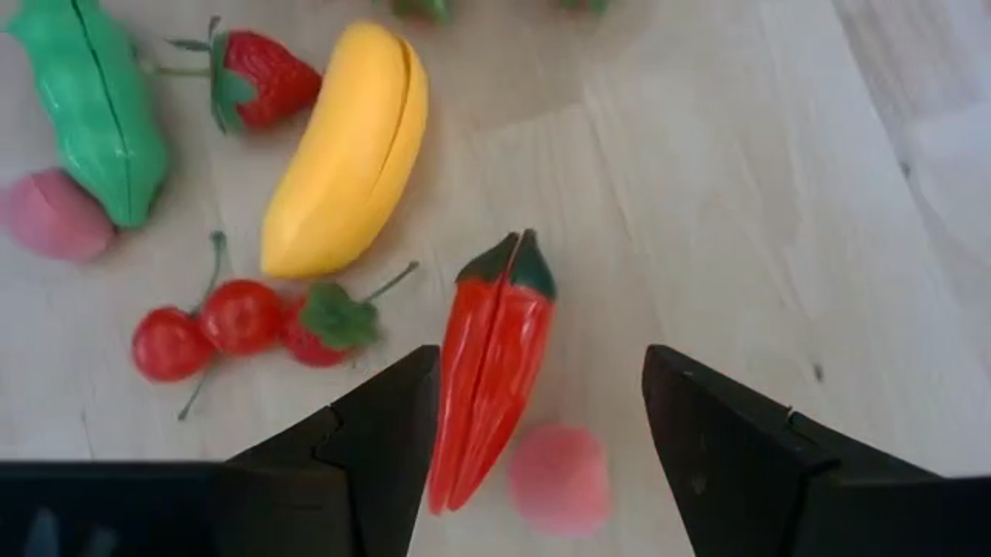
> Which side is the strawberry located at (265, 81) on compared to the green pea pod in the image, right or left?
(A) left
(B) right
(B)
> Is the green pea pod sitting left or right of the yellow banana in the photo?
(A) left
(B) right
(A)
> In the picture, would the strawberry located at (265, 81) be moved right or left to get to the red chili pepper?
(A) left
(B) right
(B)
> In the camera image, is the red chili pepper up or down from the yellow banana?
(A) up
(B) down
(B)
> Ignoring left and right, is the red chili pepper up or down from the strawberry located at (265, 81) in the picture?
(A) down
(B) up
(A)
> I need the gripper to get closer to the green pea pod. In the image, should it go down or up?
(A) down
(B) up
(B)
